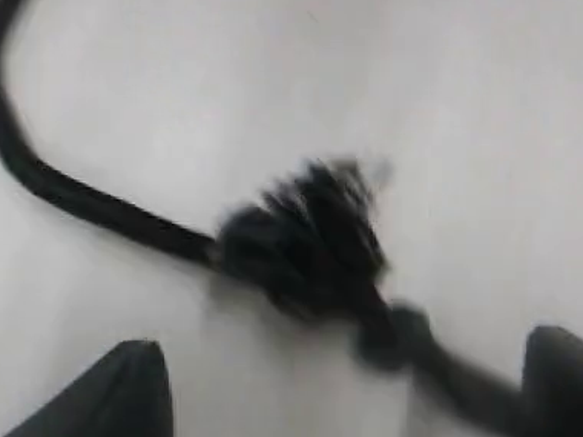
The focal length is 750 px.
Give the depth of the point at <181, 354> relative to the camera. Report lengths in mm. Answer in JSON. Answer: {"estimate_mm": 177}
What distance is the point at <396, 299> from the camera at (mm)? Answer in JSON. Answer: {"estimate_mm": 185}
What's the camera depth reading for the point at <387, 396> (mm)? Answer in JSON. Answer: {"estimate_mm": 181}
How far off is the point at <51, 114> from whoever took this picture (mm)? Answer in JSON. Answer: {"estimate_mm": 185}
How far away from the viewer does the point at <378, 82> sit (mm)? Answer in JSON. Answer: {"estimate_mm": 195}
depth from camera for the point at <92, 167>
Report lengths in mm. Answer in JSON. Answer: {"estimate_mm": 184}
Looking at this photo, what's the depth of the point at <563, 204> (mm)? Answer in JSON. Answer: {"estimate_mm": 194}
